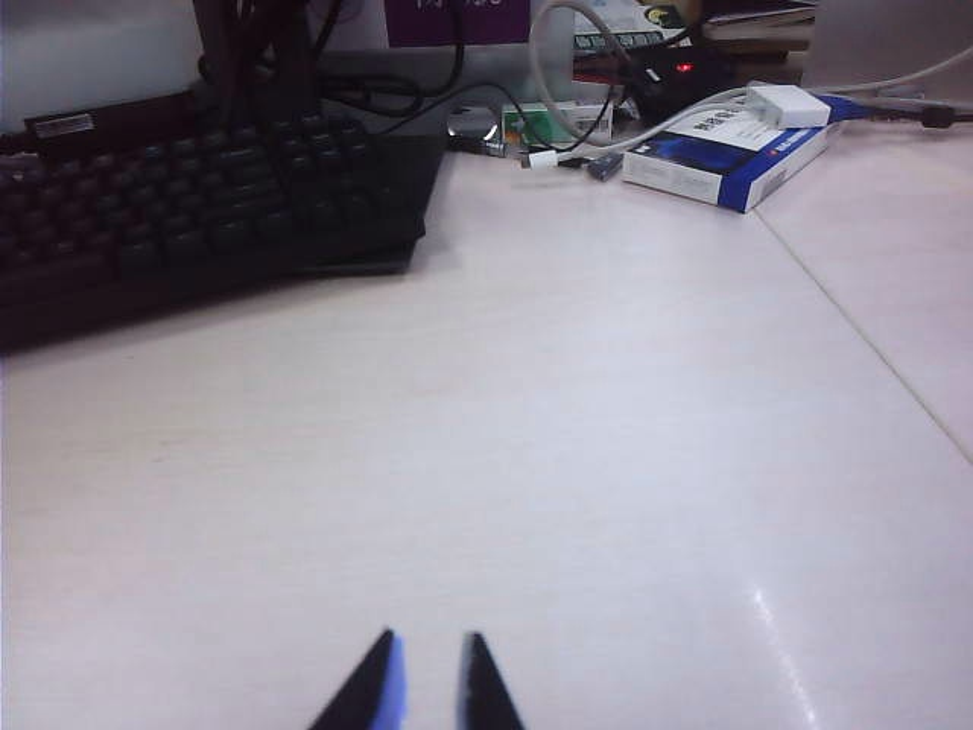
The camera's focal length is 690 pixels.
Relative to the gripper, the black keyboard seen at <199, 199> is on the left.
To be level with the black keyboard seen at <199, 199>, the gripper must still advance 332 millimetres.
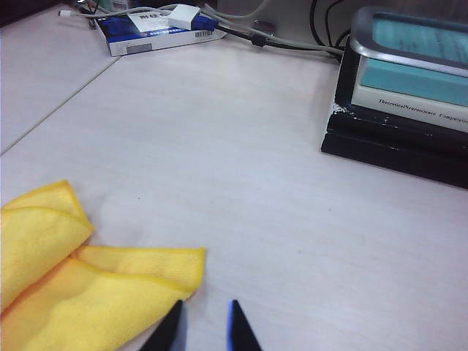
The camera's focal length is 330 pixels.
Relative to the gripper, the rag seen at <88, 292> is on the left.
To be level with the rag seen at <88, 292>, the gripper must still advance 95 millimetres.
